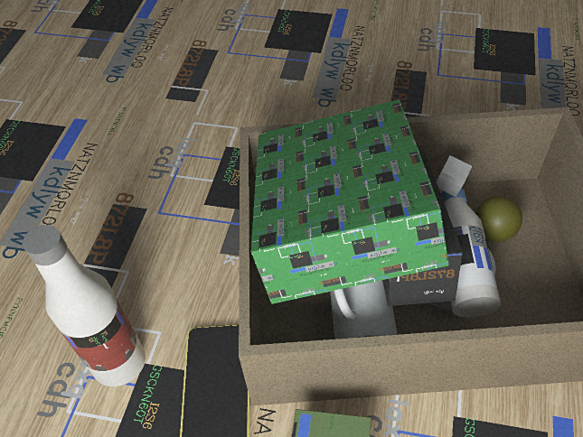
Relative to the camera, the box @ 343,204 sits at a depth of 0.57 m.
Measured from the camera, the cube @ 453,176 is 0.70 m away.
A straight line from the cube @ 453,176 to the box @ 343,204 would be 0.20 m long.
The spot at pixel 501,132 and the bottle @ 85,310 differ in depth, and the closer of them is the bottle @ 85,310.
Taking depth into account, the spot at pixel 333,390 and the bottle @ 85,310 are 0.26 m apart.
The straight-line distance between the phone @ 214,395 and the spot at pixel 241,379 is 0.03 m.
